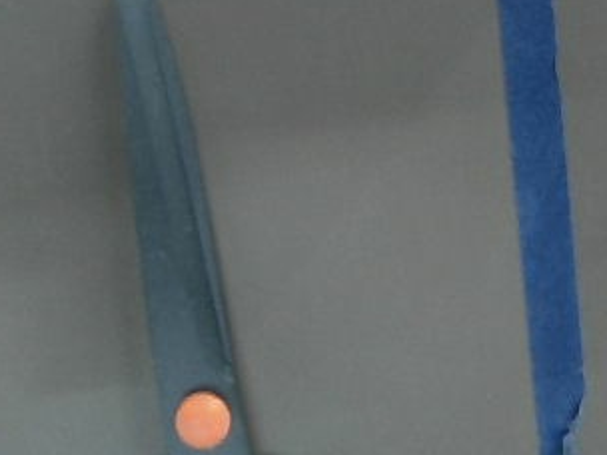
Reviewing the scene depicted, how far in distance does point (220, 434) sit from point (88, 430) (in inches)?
0.99

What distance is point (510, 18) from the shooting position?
0.17 metres

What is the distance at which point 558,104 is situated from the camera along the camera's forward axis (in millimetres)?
168

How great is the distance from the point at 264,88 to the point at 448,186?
37 mm

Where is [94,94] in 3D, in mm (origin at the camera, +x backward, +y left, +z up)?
(-160, 37, 23)

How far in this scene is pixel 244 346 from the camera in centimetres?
17.0

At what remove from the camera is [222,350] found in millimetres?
165

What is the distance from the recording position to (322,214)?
0.17m

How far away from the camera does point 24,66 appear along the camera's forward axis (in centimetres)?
15.8

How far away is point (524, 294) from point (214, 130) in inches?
2.51

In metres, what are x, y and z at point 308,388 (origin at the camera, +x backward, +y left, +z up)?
(-0.172, -0.001, -0.029)

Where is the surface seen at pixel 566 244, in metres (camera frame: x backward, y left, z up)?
(-0.172, -0.047, -0.003)

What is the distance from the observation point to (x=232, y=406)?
0.544 ft

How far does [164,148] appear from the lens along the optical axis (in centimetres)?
16.1

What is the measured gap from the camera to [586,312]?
0.17 meters

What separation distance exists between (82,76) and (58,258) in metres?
0.03

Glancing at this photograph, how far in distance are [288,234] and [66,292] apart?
0.04m

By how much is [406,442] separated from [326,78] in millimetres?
69
